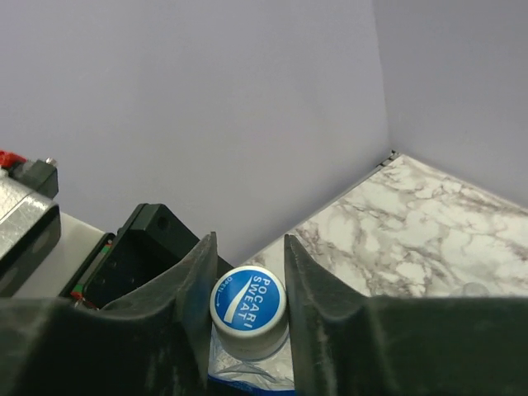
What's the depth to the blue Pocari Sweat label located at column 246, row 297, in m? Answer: about 0.121 meters
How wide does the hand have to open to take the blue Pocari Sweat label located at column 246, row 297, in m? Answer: about 0.024 meters
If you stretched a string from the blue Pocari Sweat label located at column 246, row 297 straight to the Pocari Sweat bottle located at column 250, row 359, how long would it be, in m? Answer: about 0.023 meters
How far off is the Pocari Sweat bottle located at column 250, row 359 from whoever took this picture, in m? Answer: about 0.119 meters
